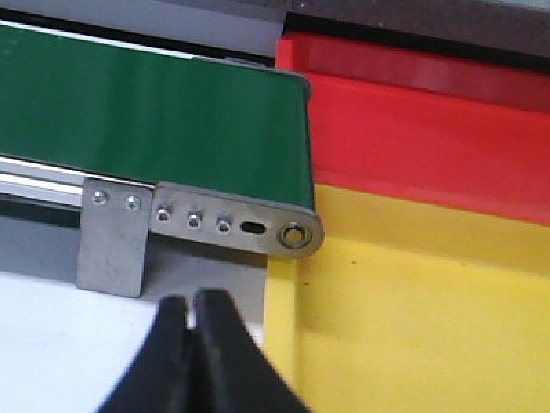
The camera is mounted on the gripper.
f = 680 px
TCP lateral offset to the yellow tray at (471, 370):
13 cm to the right
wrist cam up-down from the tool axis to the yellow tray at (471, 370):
14 cm down
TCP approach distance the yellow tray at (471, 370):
18 cm
